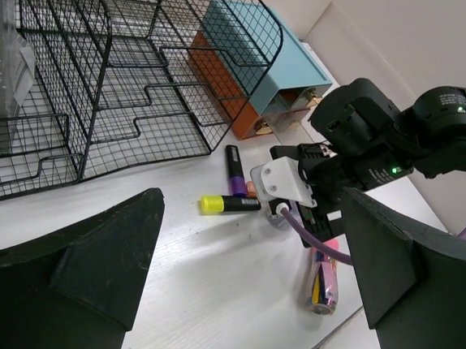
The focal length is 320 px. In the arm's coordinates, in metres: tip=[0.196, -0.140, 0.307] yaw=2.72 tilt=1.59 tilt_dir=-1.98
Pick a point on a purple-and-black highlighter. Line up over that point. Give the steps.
Purple-and-black highlighter: at (235, 171)
Going straight down, the gripper lands at: (127, 330)
Error right in the image ~ 0.112 m
Error up in the image ~ 0.255 m
Image right, in the arm's axes = (cos(yaw), sin(yaw)) = (cos(2.72), sin(2.72)) = (-0.912, 0.409)
Image up, in the arm's axes = (-sin(yaw), cos(yaw)) = (-0.409, -0.912)
Move = error right * image right + error up * image up = 0.112 * (-0.912, 0.409) + 0.255 * (-0.409, -0.912) = (-0.206, -0.187) m
Target = tip + move = (0.196, -0.140) + (-0.206, -0.187) = (-0.010, -0.327) m
Length of the move = sqrt((-0.206)**2 + (-0.187)**2) = 0.278 m
Lined up before moving (within 0.02 m)? 0.278 >= 0.02, so no
